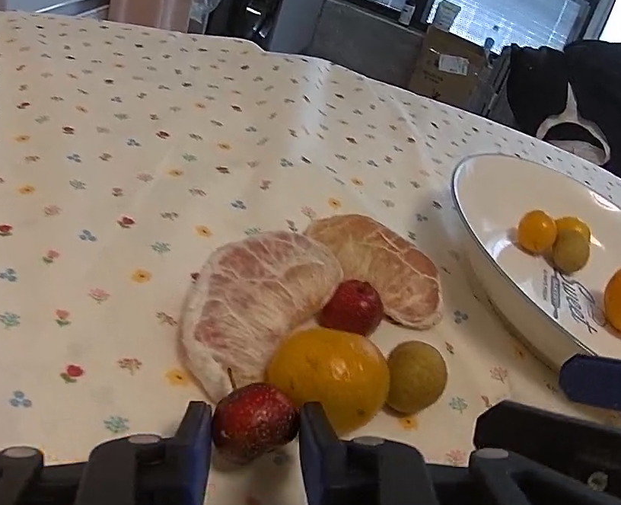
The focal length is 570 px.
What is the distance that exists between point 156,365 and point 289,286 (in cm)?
6.1

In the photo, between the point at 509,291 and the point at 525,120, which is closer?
the point at 509,291

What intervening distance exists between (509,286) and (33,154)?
0.788 feet

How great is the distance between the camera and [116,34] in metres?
0.43

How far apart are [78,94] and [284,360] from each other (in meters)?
0.24

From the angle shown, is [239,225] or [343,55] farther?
[343,55]

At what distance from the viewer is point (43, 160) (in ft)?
0.86

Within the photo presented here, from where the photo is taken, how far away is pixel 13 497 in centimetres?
7.2

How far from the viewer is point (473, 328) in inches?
10.45

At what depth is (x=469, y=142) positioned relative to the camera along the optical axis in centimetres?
47.8

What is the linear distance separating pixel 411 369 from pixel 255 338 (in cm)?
5.9

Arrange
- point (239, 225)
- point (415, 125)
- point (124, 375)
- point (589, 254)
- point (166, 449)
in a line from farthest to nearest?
point (415, 125) → point (589, 254) → point (239, 225) → point (124, 375) → point (166, 449)

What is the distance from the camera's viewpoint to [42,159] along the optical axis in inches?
10.27

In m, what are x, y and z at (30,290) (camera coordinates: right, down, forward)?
(-0.106, 0.014, 0.196)

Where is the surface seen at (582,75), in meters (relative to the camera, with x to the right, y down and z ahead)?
(0.621, -0.403, 1.135)

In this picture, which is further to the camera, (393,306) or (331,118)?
(331,118)

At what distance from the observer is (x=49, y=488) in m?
0.09

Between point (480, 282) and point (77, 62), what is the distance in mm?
306

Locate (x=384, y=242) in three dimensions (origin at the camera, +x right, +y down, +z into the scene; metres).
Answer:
(0.035, -0.005, 0.264)

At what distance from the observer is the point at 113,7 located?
1068 mm

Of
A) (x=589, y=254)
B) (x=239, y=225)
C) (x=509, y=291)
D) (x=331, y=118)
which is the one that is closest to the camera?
(x=509, y=291)

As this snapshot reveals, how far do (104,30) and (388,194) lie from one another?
28.3 cm

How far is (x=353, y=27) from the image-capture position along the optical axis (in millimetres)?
2683
